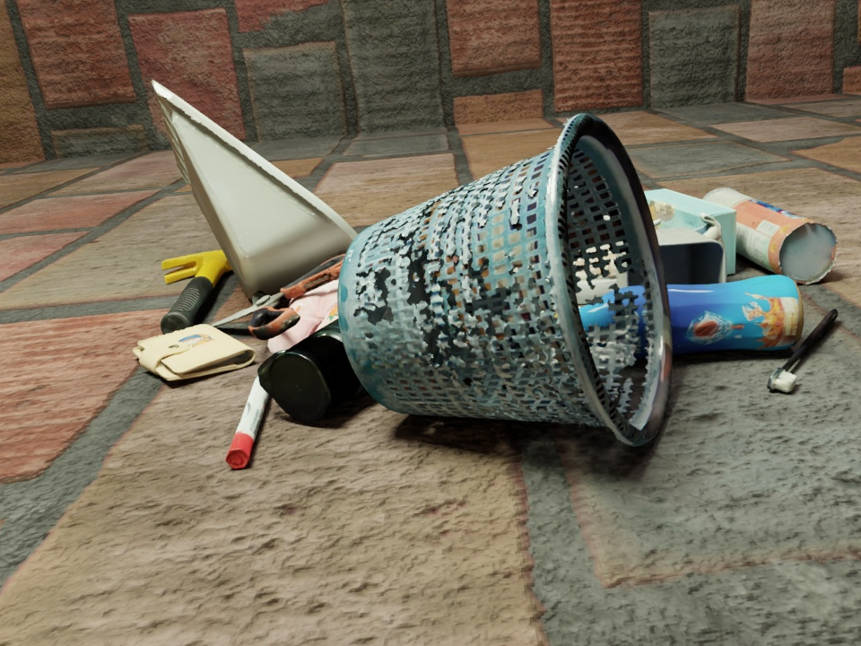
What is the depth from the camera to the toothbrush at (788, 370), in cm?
69.5
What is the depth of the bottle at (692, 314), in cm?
70.9
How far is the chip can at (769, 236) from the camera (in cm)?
95.9
